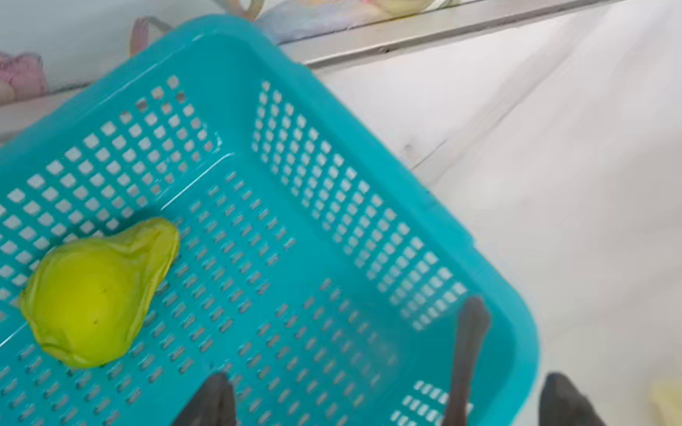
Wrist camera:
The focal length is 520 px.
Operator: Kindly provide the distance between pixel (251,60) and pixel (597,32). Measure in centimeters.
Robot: 33 cm.
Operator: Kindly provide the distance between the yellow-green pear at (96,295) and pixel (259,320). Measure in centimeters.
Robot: 10 cm.
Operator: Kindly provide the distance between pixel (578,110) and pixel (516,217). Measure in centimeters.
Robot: 11 cm.
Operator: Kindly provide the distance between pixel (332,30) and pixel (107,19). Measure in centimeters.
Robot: 18 cm.
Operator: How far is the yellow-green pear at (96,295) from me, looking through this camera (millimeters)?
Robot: 306 mm.
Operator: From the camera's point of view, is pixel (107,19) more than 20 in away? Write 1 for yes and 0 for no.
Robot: 0
